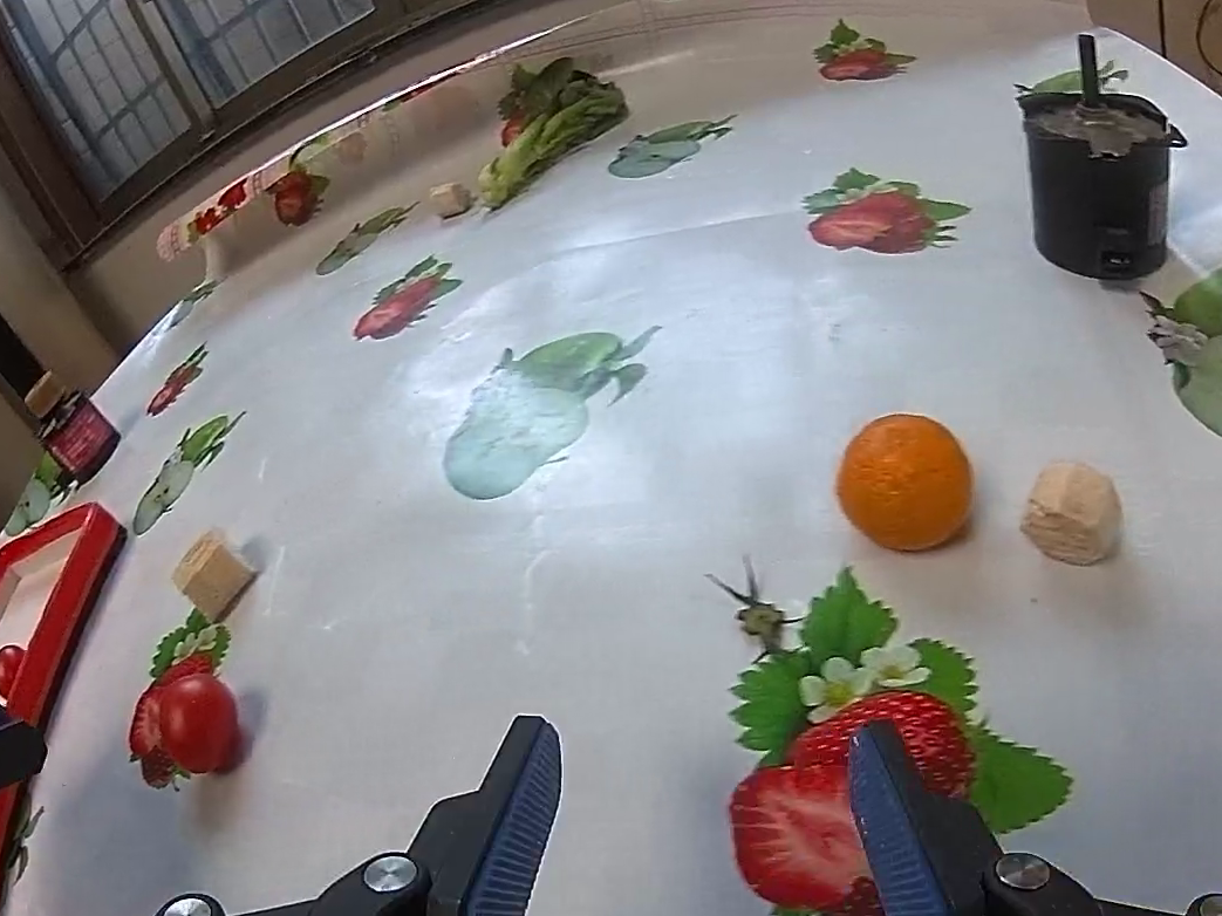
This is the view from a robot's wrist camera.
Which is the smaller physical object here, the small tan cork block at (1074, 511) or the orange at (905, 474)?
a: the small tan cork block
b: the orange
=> a
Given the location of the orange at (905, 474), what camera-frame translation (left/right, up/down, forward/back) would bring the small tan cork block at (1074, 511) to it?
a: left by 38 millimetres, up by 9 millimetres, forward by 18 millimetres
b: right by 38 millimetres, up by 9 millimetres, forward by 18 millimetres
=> a
